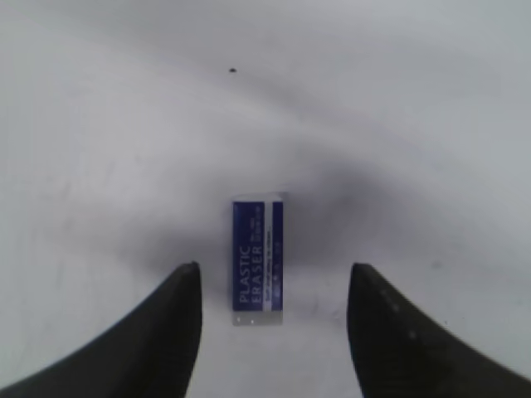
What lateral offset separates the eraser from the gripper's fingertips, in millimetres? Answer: 5 mm left
